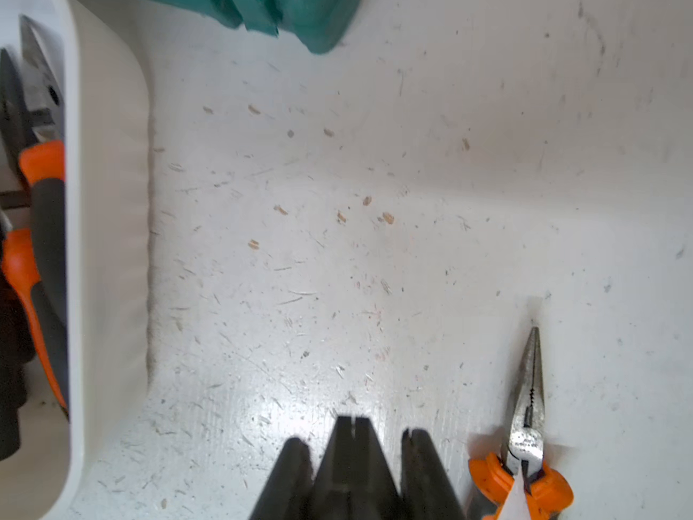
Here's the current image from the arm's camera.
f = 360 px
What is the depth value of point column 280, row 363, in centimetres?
Around 21.4 centimetres
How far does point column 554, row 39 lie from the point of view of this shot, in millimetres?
Around 189 millimetres
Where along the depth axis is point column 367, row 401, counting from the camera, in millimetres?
Around 214 millimetres
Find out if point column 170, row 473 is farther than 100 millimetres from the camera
Yes
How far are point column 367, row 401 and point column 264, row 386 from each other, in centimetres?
Around 6.2 centimetres
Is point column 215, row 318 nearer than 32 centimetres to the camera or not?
Yes
